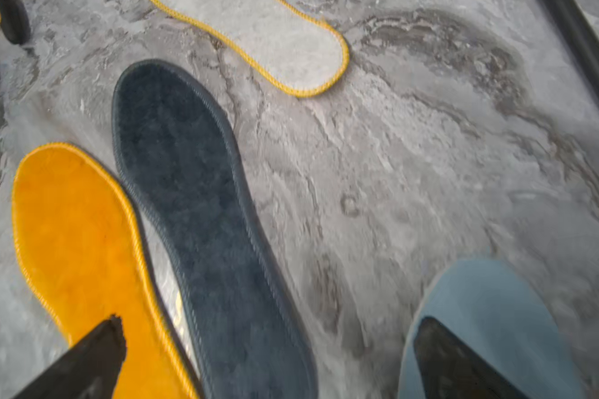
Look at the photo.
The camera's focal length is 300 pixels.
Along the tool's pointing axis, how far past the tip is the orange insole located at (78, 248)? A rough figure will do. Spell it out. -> nine centimetres
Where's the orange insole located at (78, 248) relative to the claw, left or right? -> left
